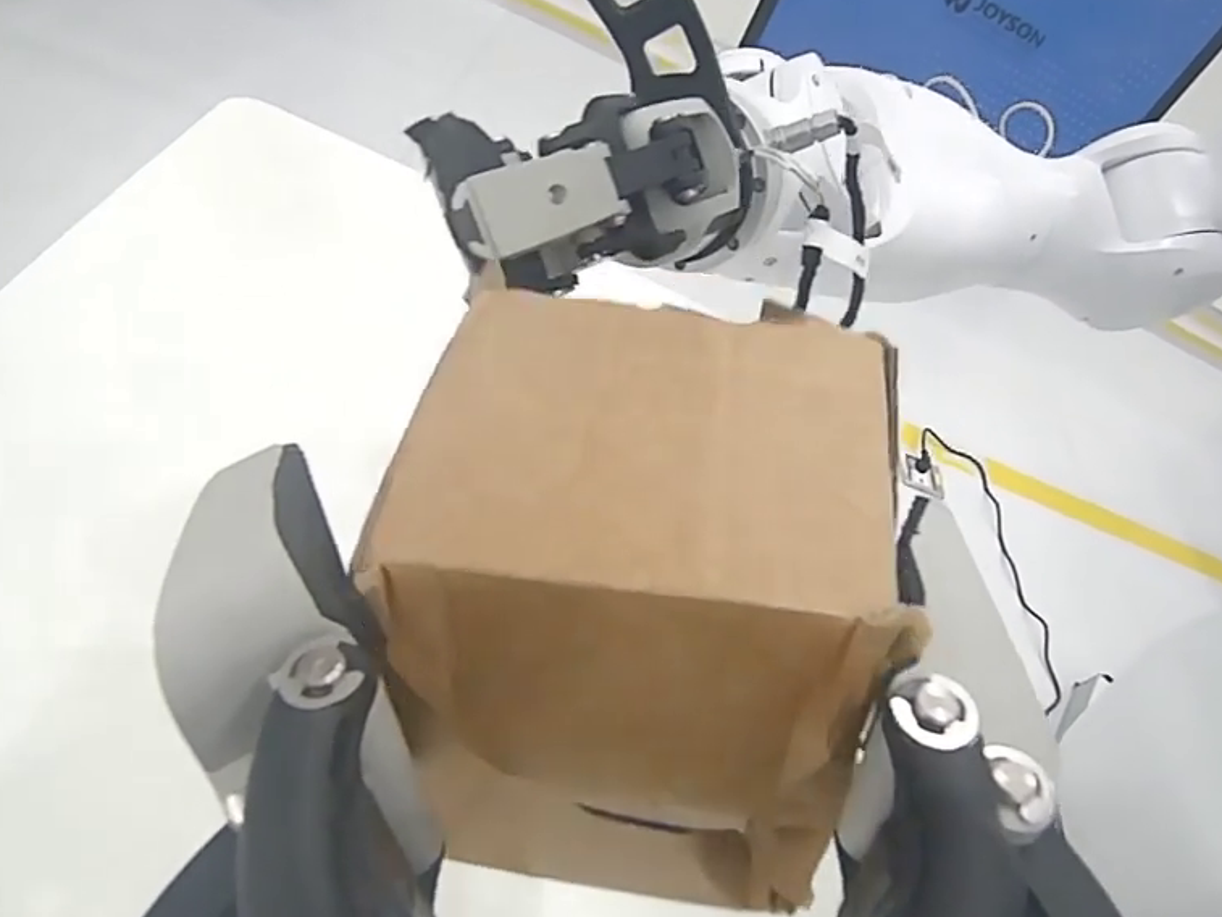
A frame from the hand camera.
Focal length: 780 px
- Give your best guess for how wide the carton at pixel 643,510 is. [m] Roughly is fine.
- 0.07 m.
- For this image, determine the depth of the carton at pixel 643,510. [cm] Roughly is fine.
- 10 cm.
